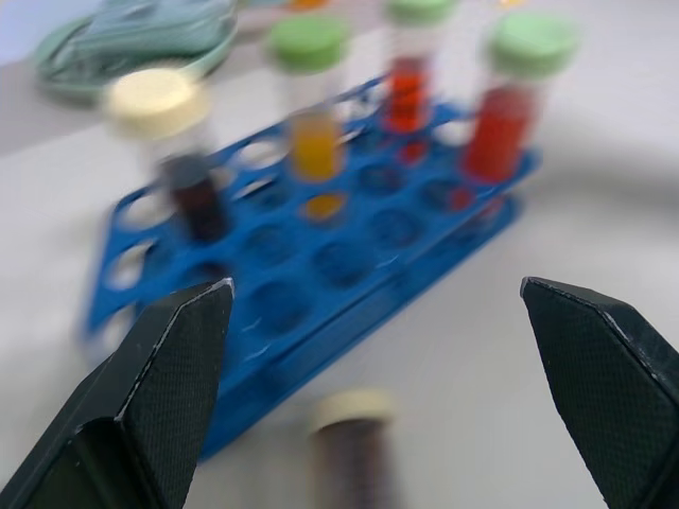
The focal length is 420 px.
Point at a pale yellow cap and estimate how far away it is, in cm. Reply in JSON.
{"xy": [152, 103], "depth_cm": 15.5}
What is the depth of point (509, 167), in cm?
22.2
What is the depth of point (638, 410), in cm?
6.3
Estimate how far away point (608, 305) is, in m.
0.074
